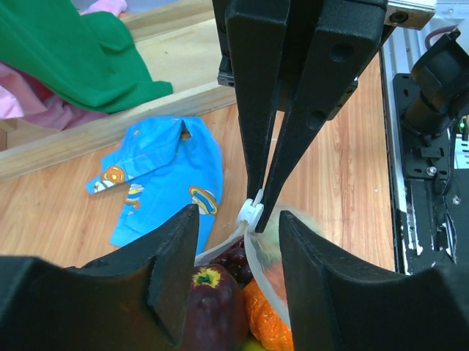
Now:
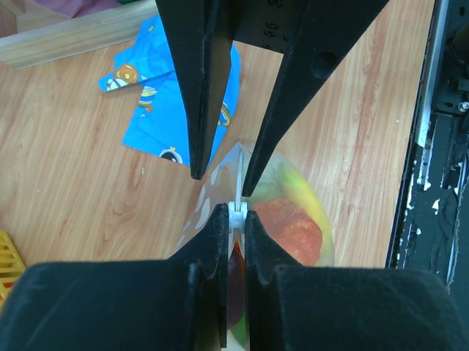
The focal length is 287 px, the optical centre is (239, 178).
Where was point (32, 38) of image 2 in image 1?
[22, 152]
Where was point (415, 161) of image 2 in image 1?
[402, 227]
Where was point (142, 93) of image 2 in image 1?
[129, 191]
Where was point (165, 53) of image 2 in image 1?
[151, 152]
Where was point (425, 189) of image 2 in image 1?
[418, 253]
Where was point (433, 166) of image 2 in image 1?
[420, 229]
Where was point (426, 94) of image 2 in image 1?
[396, 163]
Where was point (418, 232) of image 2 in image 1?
hidden
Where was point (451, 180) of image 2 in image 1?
[440, 241]
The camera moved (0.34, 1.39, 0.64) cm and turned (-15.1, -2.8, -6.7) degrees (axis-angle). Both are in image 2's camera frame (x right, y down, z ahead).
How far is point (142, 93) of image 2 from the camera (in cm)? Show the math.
Same point in image 1: (129, 191)
Lens distortion: small
Corrected for the turn = (129, 191) rotated by (15.1, 2.8, 6.7) degrees = (146, 102)
Disparity in y = 102 - 93 = 9 px, too small to triangulate
Estimated depth ~ 43.2 cm
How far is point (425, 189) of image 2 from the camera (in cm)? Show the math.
Same point in image 1: (418, 253)
Lens distortion: small
Corrected for the turn = (418, 253) rotated by (15.1, 2.8, 6.7) degrees = (424, 198)
Disparity in y = 198 - 189 = 9 px, too small to triangulate
Estimated depth ~ 37.8 cm
